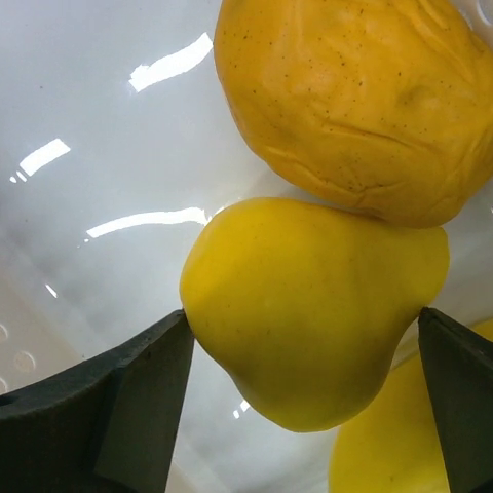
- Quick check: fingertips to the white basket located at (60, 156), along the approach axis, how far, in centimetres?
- 5.4cm
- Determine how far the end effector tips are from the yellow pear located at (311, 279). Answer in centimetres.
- 3.5cm
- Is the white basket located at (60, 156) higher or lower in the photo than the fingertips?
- Higher
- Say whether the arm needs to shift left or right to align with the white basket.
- Left
